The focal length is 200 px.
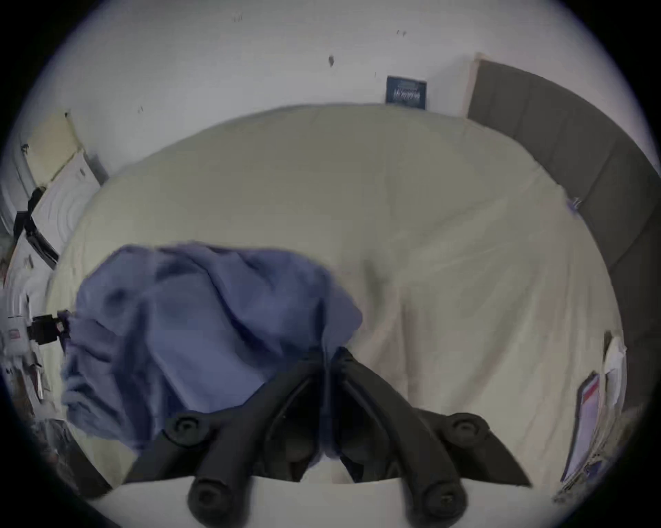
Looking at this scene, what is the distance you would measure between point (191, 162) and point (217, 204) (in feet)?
0.88

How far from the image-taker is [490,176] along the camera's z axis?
0.24m

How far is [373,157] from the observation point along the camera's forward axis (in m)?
0.28

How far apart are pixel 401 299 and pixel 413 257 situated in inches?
1.75

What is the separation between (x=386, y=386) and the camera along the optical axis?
0.07 meters

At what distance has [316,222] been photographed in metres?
0.21

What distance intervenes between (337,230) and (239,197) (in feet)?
0.51

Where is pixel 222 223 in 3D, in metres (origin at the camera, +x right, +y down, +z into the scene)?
(-0.137, -0.053, 0.223)

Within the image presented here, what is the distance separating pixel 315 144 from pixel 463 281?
0.33m

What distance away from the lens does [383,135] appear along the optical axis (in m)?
0.34

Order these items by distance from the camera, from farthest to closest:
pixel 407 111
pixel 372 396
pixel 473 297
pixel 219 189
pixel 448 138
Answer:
pixel 407 111 → pixel 448 138 → pixel 219 189 → pixel 473 297 → pixel 372 396

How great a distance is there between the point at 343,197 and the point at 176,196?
309 mm

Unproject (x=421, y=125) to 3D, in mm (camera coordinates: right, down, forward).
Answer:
(233, -358, 386)

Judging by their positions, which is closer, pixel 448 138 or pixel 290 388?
pixel 290 388

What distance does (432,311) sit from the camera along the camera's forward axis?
0.15 meters

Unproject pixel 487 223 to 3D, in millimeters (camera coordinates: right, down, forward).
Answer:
(196, -51, 190)

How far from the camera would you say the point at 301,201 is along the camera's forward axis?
0.23 m

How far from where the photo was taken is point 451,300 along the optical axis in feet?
0.50

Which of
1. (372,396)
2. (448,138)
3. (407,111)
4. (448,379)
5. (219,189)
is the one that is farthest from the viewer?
(407,111)

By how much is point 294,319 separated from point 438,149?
384 millimetres

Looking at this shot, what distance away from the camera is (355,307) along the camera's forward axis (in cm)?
15.6

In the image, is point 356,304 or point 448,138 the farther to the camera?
point 448,138

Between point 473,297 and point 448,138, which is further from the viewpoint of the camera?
point 448,138
